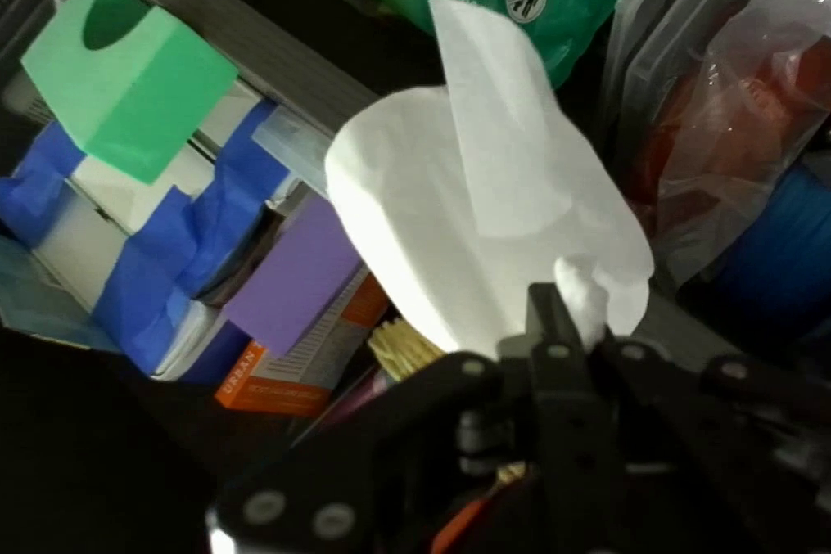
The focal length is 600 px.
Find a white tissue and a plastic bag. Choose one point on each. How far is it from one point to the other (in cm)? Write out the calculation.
White tissue: at (476, 196), depth ≈ 20.0 cm
Plastic bag: at (745, 110), depth ≈ 32.5 cm
Difference in the image plane ≈ 16.2 cm
Depth difference = 32.5 - 20.0 = 12.5 cm
Straight-line distance = √(difference in the image plane² + depth difference²) = √(16.2² + 12.5²) = 20.5 cm
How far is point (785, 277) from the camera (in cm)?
38.3
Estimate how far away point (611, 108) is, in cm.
41.1
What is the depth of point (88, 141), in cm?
27.0
